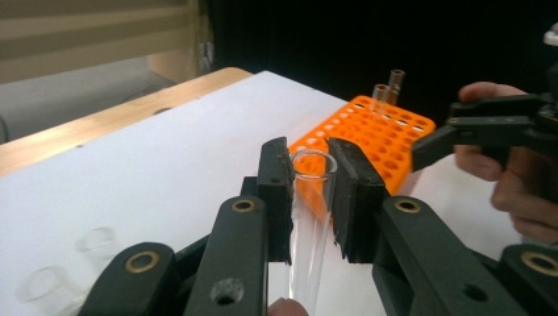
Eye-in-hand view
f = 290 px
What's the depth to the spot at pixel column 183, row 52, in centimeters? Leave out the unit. 179.9
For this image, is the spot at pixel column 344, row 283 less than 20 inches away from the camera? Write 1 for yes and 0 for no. 1
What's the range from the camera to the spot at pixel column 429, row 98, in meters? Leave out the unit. 0.966
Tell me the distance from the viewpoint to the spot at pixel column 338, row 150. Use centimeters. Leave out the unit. 9.8
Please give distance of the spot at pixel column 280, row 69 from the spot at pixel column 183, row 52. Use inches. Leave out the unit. 30.3
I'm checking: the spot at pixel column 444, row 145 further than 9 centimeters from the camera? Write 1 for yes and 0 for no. 1
